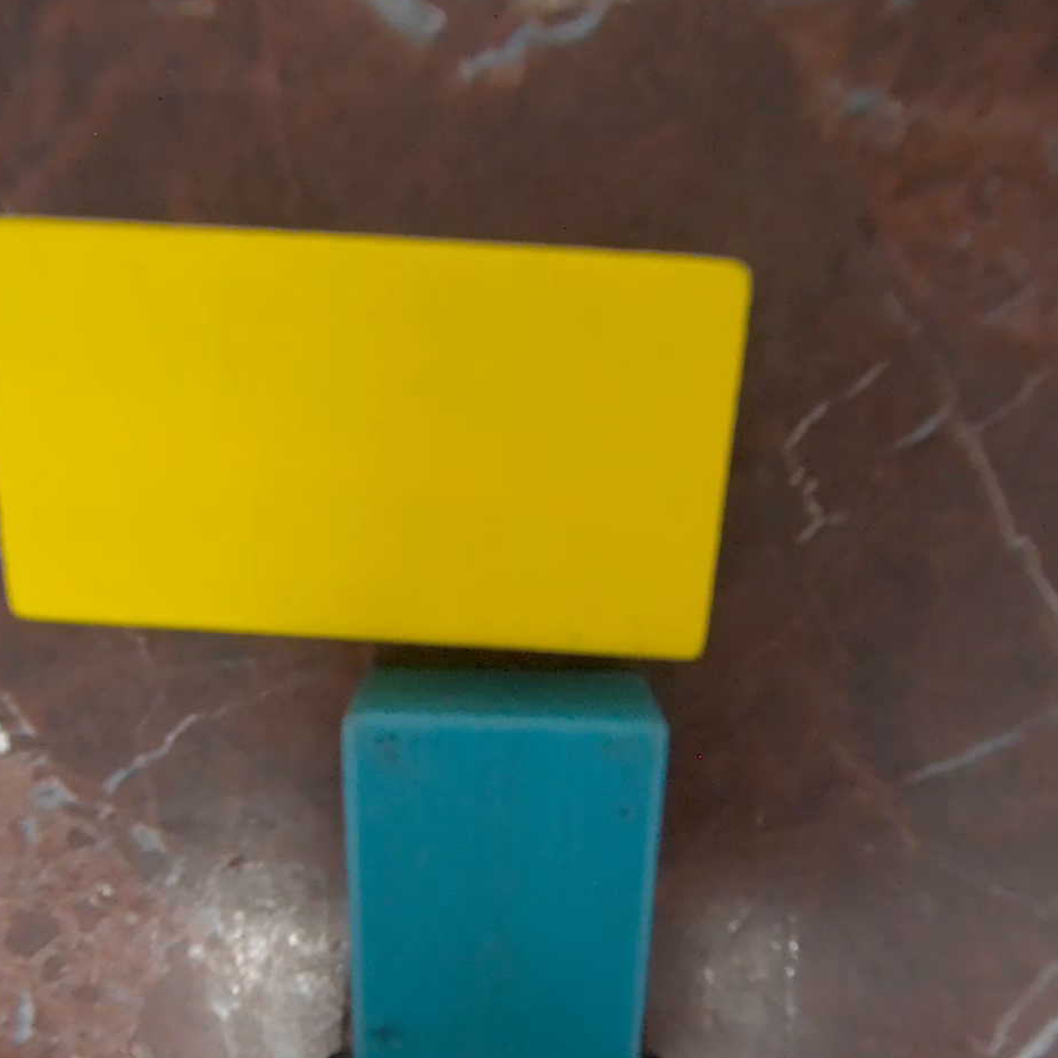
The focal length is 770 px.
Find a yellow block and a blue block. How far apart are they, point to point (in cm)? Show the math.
Yellow block: pixel (318, 435), depth ≈ 6.1 cm
Blue block: pixel (500, 772), depth ≈ 7.0 cm
Difference across the image ≈ 3.0 cm
Depth difference = 7.0 - 6.1 = 0.9 cm
Distance = √(difference across the image² + depth difference²) = √(3.0² + 0.9²) = 3.1 cm
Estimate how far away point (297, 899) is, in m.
0.091
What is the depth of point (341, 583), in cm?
6.5
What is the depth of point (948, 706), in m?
0.083
